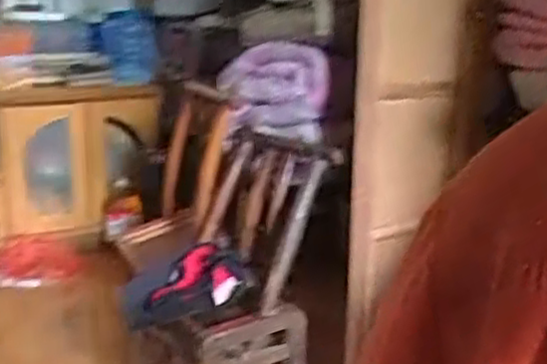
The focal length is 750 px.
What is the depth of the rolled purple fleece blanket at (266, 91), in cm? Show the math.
Endpoints: (217, 86), (330, 86)
True size ≈ 27.9 cm
Size in pixels = 330 - 217 = 113 px
Depth = focal length * true size / size in pixels = 750 * 27.9 / 113 = 185.2 cm
